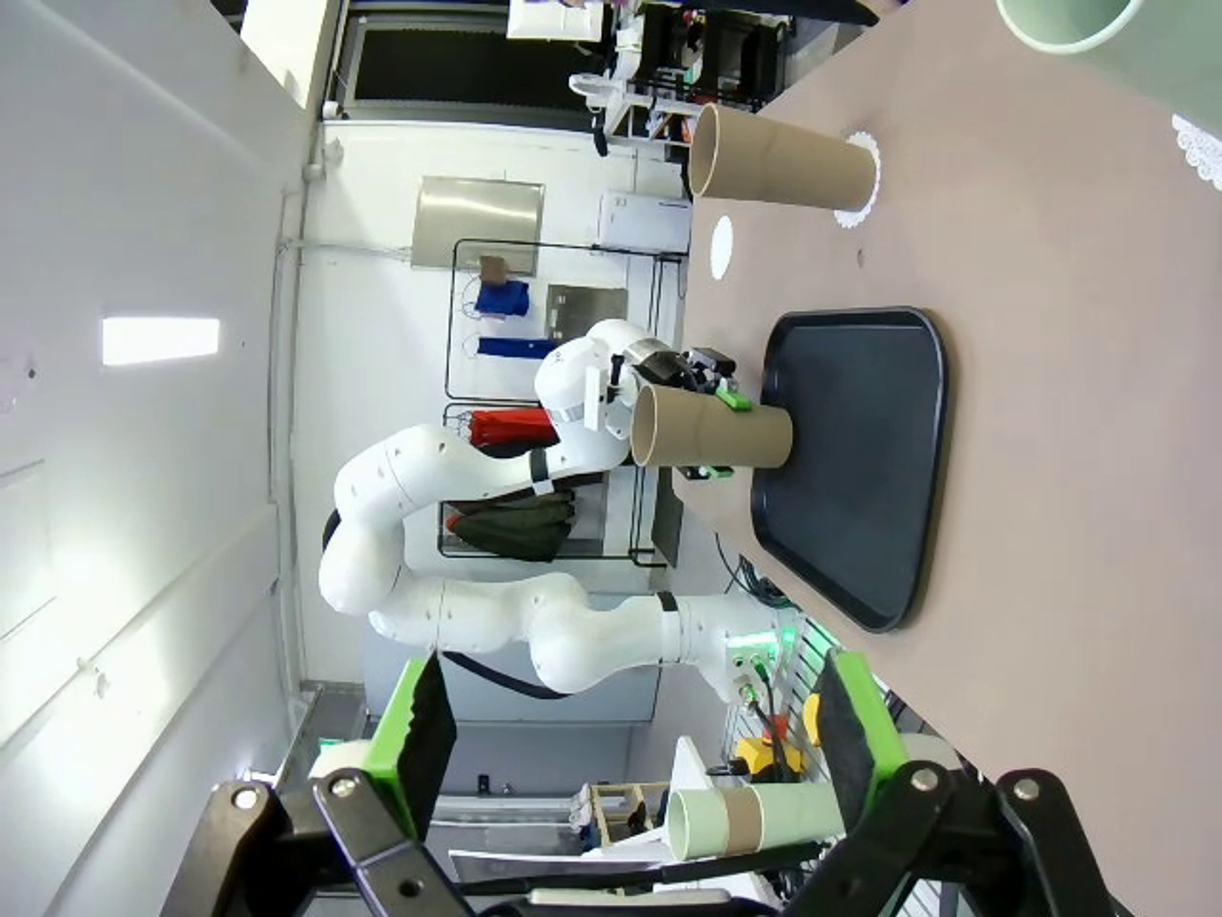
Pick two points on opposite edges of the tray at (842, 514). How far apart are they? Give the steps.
Physical span ≈ 26.4 cm
Edges: (834, 602), (862, 311)
Span in the image = √((862 - 834)² + (602 - 311)²) = 292 px
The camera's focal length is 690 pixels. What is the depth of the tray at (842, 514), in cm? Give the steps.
Depth = focal length × physical span / span in the image = 690 × 26.4 / 292 = 62.4 cm
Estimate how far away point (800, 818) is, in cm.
72.1
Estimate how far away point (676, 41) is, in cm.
271.3
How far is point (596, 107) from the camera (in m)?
3.52
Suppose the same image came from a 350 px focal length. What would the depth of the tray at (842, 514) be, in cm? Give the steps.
Depth = focal length × physical span / span in the image = 350 × 26.4 / 292 = 31.6 cm
